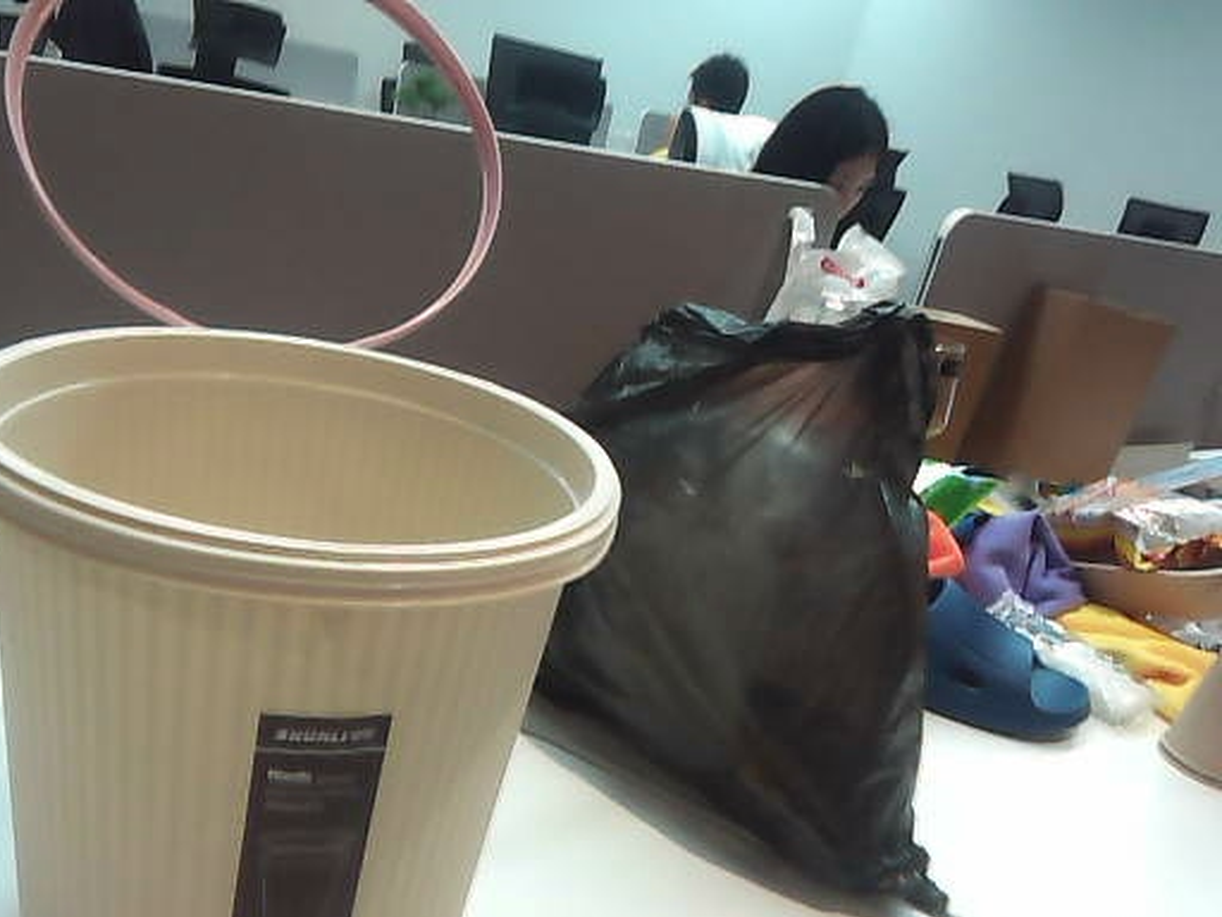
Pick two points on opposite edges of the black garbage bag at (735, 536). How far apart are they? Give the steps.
Physical span ≈ 30.3 cm
Edges: (732, 315), (741, 826)
Apparent span = sqrt((741 - 732)^2 + (826 - 315)^2) = 511 px
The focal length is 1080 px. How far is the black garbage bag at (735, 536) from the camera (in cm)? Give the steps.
Depth = focal length * physical span / apparent span = 1080 * 30.3 / 511 = 64.0 cm
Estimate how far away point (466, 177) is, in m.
0.90
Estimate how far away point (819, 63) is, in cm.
499.4
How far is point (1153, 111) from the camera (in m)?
4.11
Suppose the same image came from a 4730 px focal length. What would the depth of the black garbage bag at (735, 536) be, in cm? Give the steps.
Depth = focal length * physical span / apparent span = 4730 * 30.3 / 511 = 280.5 cm
